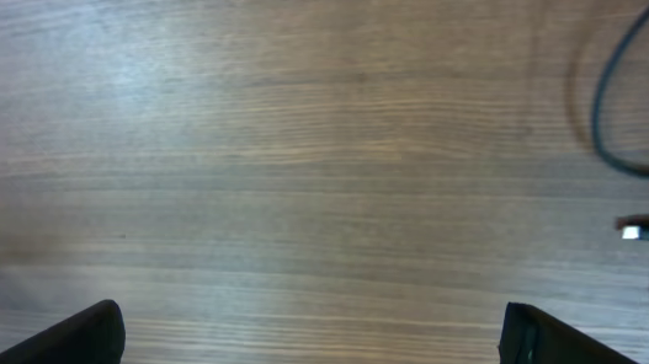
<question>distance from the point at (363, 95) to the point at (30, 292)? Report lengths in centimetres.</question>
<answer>32.7 cm</answer>
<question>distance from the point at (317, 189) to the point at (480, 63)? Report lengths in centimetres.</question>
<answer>12.7 cm</answer>
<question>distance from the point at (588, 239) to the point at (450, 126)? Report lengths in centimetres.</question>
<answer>11.3 cm</answer>
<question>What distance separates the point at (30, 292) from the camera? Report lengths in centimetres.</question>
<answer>33.8 cm</answer>
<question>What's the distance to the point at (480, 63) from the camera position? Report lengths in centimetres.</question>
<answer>23.1 cm</answer>
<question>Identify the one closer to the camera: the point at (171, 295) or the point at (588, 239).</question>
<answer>the point at (588, 239)</answer>
